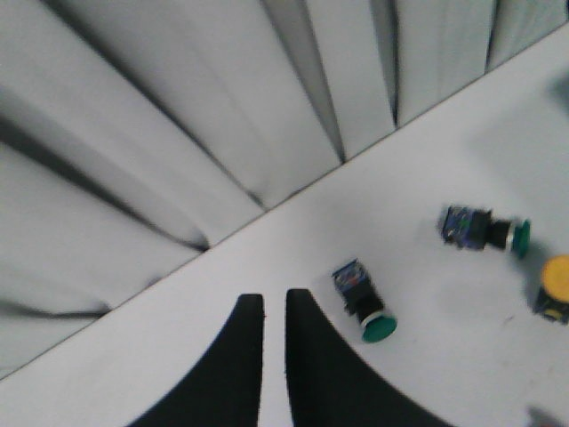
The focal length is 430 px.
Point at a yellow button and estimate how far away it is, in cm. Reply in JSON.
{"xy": [556, 269], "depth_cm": 35.9}
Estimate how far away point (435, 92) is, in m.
0.524
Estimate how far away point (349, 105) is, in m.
0.453
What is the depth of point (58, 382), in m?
0.575
